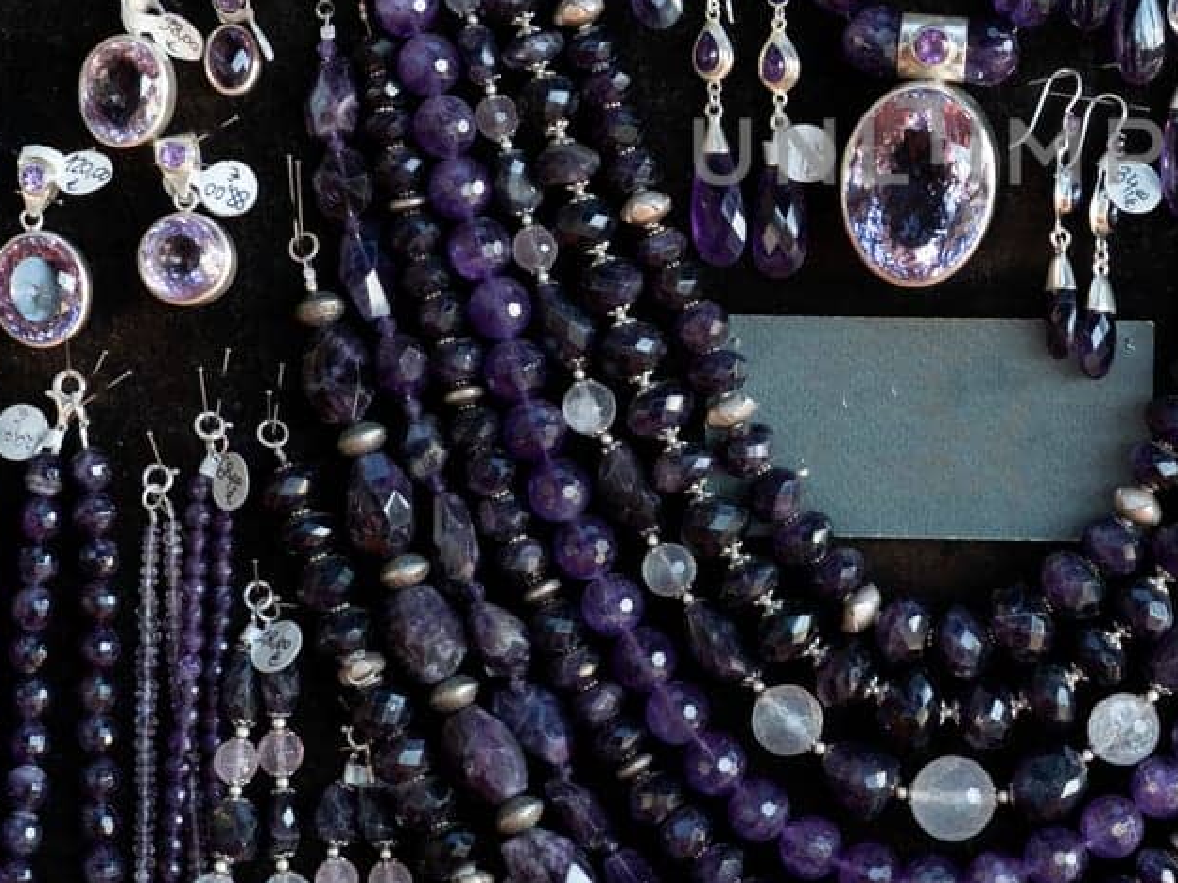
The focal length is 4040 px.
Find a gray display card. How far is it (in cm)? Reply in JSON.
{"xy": [948, 420], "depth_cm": 59.5}
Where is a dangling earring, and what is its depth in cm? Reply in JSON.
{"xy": [713, 131], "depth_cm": 59.4}
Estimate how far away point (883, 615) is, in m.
0.59
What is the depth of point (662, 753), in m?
0.59
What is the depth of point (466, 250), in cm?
58.3
